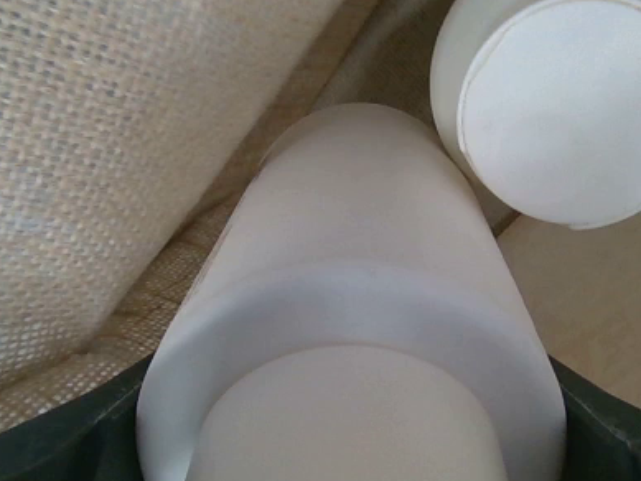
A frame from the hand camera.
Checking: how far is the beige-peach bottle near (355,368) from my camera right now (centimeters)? 8.9
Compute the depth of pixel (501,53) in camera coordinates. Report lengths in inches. 4.8
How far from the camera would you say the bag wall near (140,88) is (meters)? 0.135
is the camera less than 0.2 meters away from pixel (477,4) Yes.
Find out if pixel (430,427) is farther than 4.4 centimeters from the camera Yes.
